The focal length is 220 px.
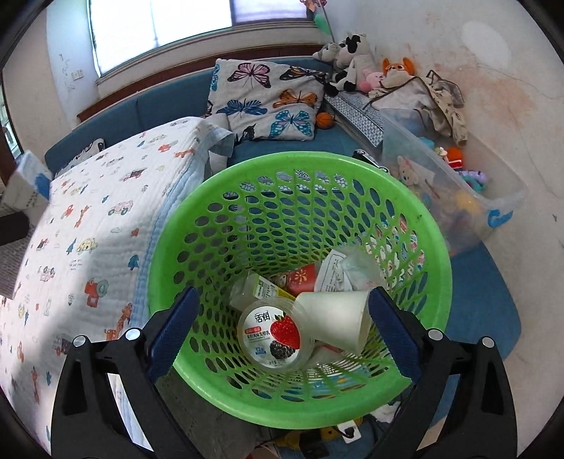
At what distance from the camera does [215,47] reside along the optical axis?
1.25 m

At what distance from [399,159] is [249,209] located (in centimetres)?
48.1

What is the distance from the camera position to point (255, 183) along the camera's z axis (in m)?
0.26

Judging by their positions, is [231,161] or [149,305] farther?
[231,161]

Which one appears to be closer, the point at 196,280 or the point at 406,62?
the point at 196,280

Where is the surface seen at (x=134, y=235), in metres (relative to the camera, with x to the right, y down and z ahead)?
(-0.163, 0.009, 0.195)

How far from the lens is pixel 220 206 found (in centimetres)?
24.6

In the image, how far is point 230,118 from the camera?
3.068 feet

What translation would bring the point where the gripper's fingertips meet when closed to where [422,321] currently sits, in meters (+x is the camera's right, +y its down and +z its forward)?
(0.109, 0.038, 0.006)

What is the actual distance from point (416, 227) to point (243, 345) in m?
0.23

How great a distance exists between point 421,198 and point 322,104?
816 millimetres

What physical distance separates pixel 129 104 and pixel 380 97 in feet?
4.37

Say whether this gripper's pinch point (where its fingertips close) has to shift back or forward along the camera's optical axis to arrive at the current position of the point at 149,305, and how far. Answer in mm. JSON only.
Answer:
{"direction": "forward", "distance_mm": 19}

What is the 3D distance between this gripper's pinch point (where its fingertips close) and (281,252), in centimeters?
23.9

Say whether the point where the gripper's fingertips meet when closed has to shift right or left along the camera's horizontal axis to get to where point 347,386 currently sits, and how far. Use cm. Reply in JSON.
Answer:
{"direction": "right", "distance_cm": 4.9}

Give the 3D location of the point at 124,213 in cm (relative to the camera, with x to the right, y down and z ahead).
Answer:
(-21.0, -1.9, 22.9)

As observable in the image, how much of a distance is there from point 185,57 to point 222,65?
85.5cm

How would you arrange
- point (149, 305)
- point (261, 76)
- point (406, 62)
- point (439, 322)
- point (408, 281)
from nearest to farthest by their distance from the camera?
point (439, 322)
point (149, 305)
point (408, 281)
point (406, 62)
point (261, 76)

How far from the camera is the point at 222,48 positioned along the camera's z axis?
1.27m

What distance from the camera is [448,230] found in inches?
15.91

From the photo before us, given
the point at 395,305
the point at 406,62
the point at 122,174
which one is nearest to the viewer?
the point at 395,305

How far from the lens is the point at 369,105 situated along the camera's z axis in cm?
73.3

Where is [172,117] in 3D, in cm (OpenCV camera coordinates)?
(-63.3, -62.5, 100.5)

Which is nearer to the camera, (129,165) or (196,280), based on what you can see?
(196,280)

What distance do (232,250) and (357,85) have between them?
0.97 meters

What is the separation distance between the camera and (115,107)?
872mm

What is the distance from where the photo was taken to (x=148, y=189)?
25.6cm
